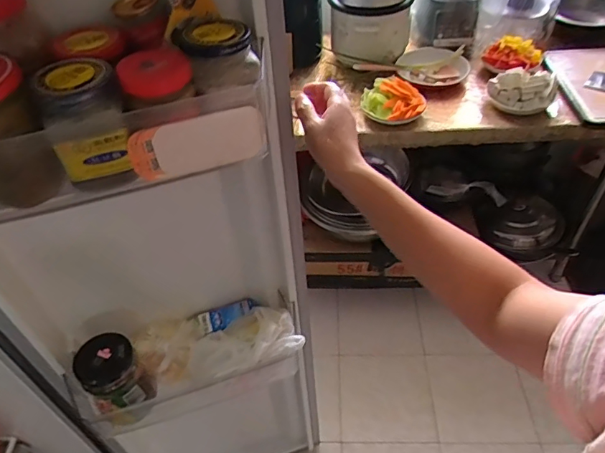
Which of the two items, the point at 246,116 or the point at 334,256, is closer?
the point at 246,116

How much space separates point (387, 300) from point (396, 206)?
1.142 meters

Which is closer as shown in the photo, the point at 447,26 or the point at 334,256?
the point at 447,26

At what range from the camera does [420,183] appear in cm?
157.4

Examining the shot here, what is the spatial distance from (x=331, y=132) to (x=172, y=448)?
3.139 feet

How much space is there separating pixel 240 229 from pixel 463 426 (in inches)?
41.87

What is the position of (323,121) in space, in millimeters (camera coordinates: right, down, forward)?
(23, -119, 535)

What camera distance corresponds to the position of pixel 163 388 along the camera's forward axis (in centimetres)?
75.0

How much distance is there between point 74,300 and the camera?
753 mm

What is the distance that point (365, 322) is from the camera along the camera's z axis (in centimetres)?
161.0

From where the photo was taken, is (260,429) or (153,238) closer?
(153,238)

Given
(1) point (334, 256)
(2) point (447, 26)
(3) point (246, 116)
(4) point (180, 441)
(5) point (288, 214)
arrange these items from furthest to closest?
(1) point (334, 256) → (2) point (447, 26) → (4) point (180, 441) → (5) point (288, 214) → (3) point (246, 116)

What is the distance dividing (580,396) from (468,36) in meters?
1.194

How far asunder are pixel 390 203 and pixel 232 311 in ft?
1.404

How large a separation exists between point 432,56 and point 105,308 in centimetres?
106.7

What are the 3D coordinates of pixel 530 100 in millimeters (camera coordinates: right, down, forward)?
(548, -304, 1138)

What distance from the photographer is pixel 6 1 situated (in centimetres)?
41.6

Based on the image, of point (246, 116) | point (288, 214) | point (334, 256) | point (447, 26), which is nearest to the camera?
point (246, 116)

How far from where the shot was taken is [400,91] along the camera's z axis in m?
1.216

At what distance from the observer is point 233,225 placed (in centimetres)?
71.8

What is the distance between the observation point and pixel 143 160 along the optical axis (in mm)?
448

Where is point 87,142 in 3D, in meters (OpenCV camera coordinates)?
(-0.190, -0.074, 0.420)

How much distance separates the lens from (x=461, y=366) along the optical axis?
1.485 meters
